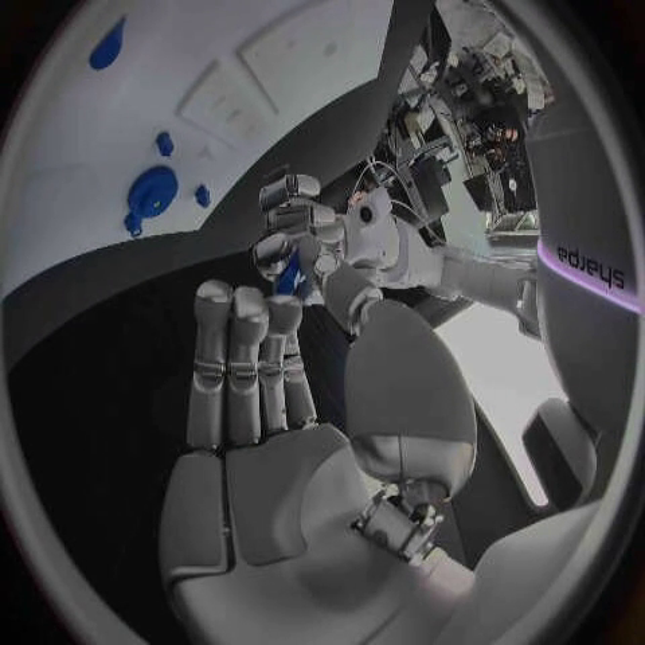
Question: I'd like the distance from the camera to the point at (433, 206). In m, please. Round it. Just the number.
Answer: 1.03

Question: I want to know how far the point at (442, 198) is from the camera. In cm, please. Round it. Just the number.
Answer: 100

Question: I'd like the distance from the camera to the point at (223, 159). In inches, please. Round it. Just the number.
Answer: 7

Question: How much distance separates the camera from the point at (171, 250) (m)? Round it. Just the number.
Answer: 0.29

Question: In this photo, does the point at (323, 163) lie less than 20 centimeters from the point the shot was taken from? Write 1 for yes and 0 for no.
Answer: 0

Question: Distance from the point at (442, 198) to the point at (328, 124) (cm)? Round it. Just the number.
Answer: 122

